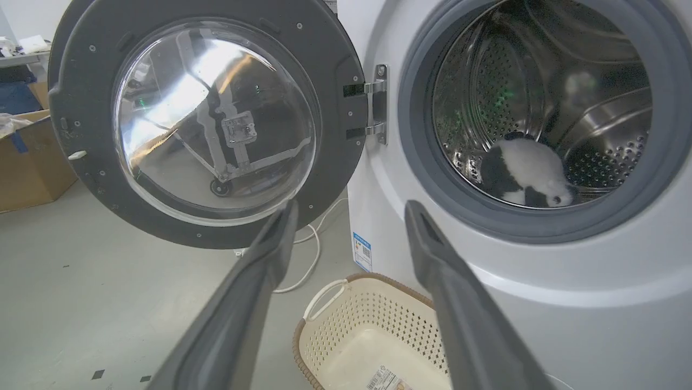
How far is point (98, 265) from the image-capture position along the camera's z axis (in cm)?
88.9

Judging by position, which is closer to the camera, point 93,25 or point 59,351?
point 93,25

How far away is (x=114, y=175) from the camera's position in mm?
391

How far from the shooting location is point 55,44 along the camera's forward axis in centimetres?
31.6

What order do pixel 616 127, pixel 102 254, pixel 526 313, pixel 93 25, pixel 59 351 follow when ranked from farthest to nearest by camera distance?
pixel 102 254 > pixel 59 351 > pixel 616 127 > pixel 526 313 > pixel 93 25

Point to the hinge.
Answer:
[378, 103]

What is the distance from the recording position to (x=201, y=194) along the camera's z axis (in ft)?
1.323

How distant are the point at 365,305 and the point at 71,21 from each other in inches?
26.67

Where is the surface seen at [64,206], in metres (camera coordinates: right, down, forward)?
(-1.451, 0.070, 1.298)

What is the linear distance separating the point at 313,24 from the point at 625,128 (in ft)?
2.050

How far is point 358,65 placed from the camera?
16.87 inches

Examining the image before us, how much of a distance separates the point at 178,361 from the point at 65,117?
47.8 cm

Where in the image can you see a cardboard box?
(27, 162)

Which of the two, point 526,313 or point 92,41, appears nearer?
point 92,41

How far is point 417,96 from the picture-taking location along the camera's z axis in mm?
440

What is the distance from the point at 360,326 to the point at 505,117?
2.050ft

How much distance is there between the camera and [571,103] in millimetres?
556

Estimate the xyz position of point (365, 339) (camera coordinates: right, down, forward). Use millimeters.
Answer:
(47, 333, 596)

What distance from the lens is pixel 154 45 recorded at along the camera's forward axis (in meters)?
0.333
